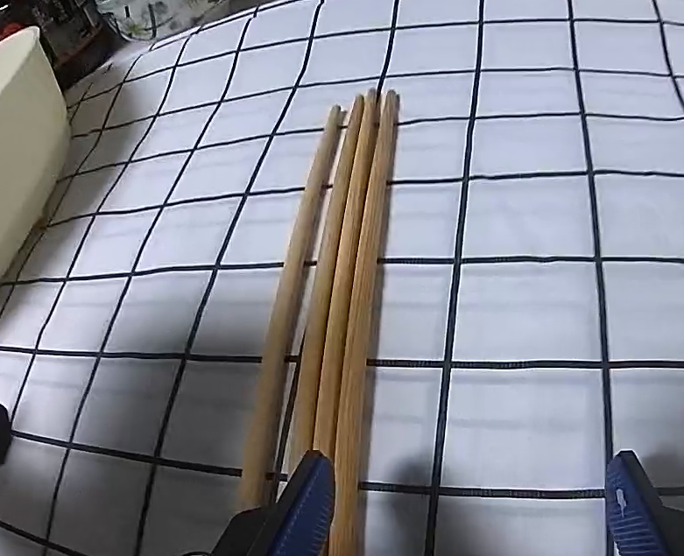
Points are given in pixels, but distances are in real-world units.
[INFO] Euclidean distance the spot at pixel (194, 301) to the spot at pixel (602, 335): 6 inches
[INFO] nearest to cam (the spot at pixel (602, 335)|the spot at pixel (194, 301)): The spot at pixel (602, 335)
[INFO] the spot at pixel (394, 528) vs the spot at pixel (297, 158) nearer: The spot at pixel (394, 528)
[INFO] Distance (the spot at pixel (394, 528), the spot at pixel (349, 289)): 3 inches
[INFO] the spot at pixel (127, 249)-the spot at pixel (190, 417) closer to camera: The spot at pixel (190, 417)
